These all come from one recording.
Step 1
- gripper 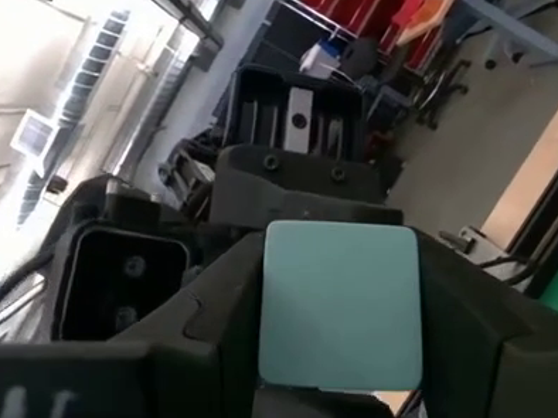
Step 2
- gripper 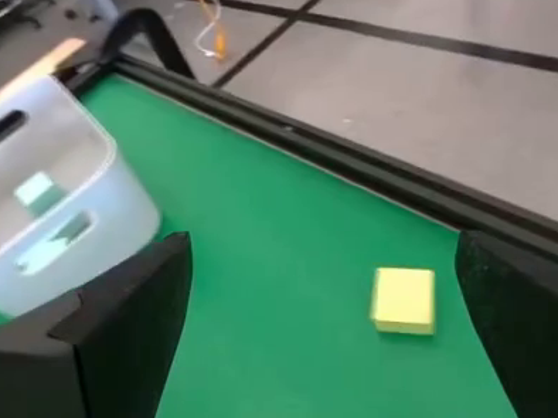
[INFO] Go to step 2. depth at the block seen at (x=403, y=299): 24.0 cm
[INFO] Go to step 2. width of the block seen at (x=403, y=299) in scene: 3.2 cm
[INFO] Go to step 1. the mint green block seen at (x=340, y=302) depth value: 8.2 cm
